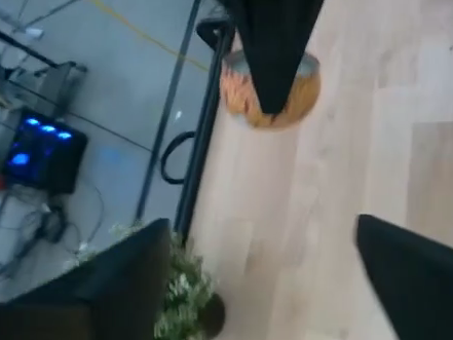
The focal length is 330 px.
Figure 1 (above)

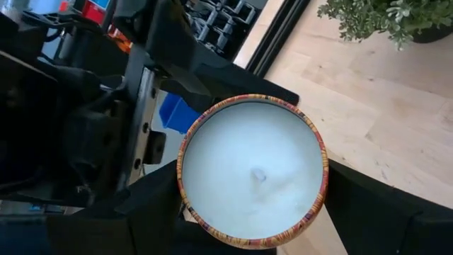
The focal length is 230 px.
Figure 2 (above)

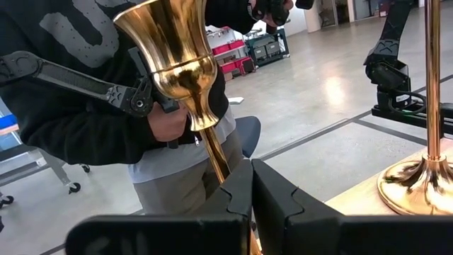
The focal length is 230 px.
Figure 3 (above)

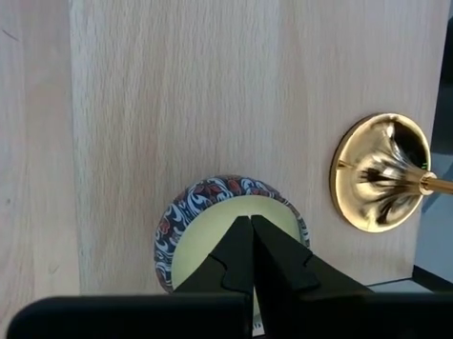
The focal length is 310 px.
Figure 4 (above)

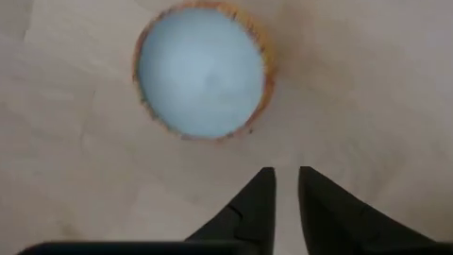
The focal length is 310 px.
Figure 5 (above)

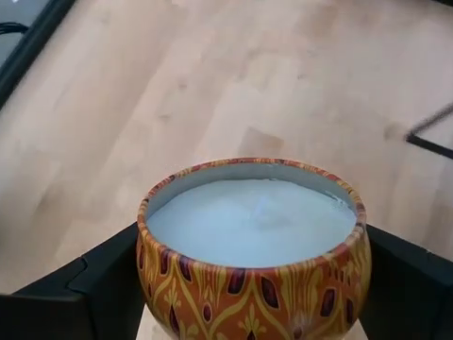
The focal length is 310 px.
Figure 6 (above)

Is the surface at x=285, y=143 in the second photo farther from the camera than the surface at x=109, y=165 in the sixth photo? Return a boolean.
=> False
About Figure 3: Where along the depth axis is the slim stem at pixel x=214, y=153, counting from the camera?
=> 0.11 m
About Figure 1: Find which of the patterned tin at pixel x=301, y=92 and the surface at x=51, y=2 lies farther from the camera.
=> The surface at x=51, y=2
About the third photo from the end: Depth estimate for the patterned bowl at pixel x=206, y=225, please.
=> 0.11 m
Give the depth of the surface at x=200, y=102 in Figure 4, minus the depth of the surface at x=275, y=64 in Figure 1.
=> -0.03 m
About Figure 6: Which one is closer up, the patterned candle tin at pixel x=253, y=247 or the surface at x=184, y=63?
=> The patterned candle tin at pixel x=253, y=247
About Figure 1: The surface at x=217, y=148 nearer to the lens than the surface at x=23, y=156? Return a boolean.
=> True
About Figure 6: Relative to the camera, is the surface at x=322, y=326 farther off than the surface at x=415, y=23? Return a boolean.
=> False
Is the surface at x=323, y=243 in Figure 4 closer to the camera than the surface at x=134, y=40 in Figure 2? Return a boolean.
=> False
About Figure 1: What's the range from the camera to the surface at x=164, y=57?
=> 2.29 m
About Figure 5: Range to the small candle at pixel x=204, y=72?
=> 0.13 m
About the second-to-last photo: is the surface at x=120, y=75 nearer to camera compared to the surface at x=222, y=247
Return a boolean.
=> False
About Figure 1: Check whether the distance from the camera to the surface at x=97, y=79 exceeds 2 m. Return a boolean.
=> True
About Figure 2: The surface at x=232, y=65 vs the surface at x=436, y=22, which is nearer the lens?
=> The surface at x=232, y=65
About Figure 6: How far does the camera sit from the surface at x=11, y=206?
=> 0.35 m
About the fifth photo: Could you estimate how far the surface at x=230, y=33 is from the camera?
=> 0.13 m
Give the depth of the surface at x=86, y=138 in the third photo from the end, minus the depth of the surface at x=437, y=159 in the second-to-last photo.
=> -0.03 m
